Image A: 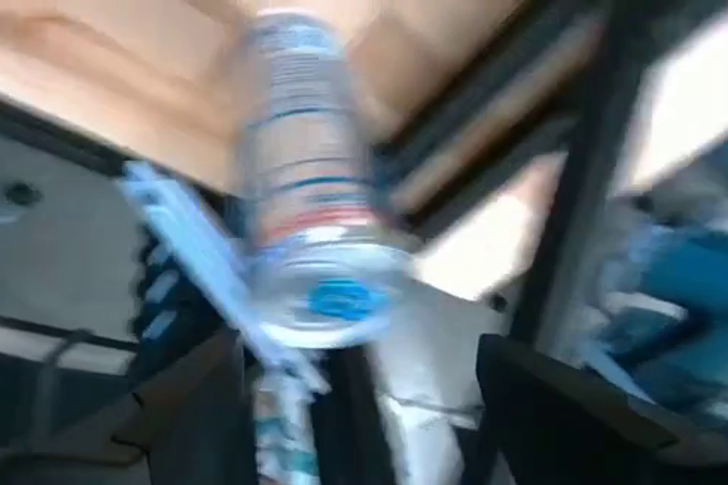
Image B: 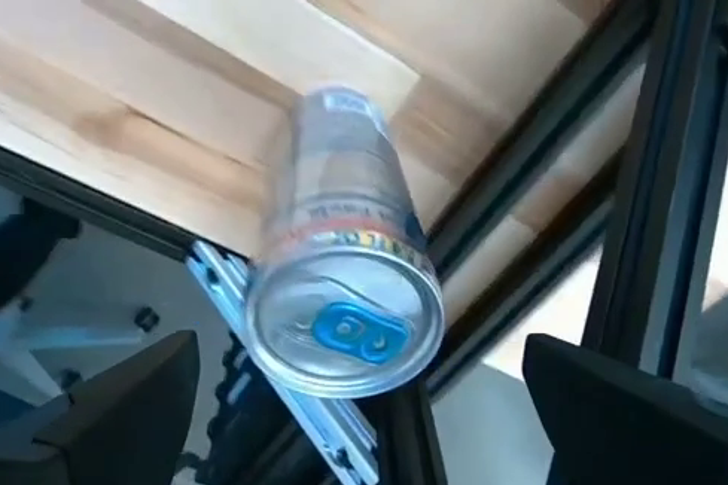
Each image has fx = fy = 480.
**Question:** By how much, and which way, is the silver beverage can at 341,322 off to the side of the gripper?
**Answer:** Left by 7mm

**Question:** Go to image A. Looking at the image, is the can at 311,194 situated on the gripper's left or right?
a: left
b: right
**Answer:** a

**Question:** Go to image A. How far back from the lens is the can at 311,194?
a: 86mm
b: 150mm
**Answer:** b

